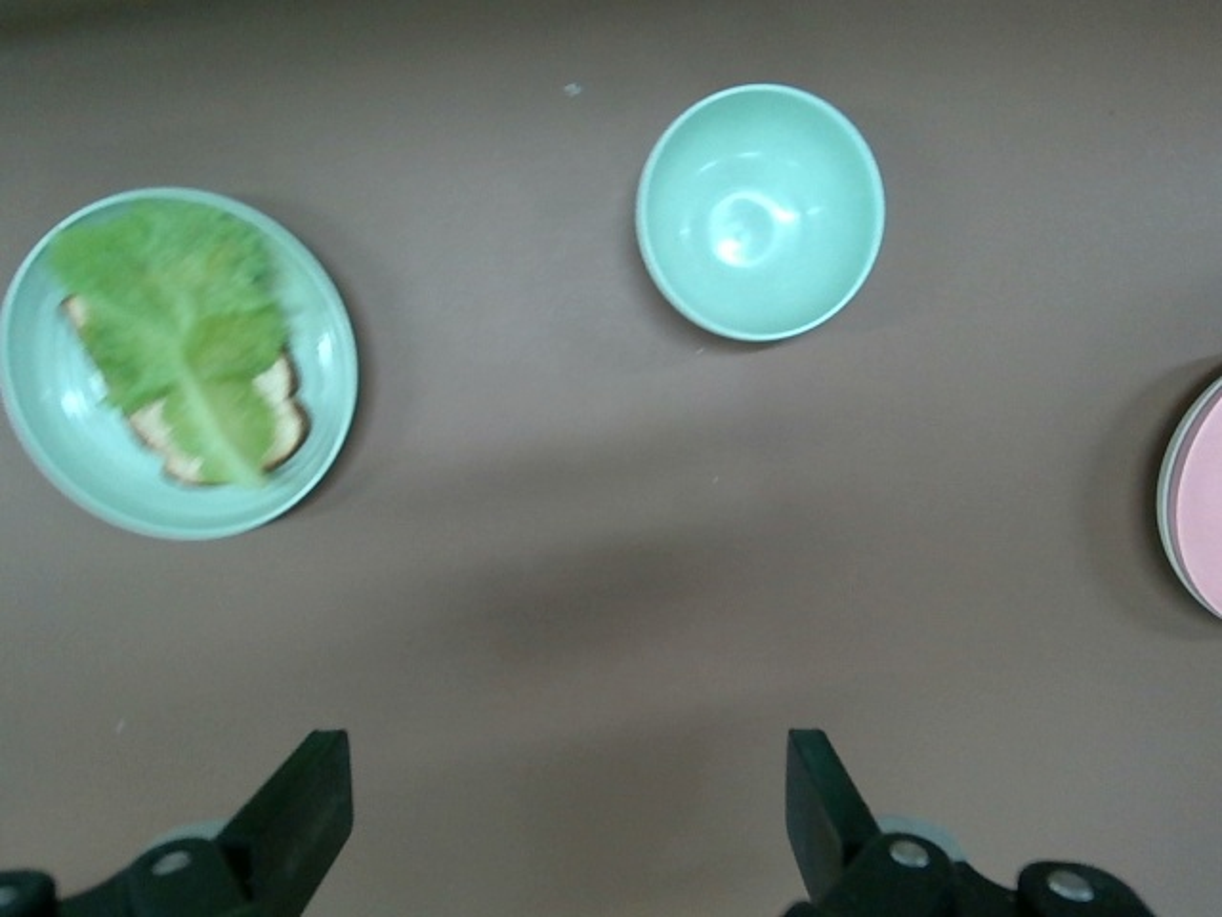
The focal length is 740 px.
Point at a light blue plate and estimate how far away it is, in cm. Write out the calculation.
Pixel: (83, 444)
Opposite edges: (178, 190), (178, 537)
Apparent size = 537 - 190 = 347 px
True size: about 20.1 cm
Distance = focal length * true size / apparent size = 740 * 20.1 / 347 = 42.9 cm
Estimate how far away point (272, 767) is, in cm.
48.6
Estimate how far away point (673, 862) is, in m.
0.509
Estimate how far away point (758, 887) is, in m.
0.515
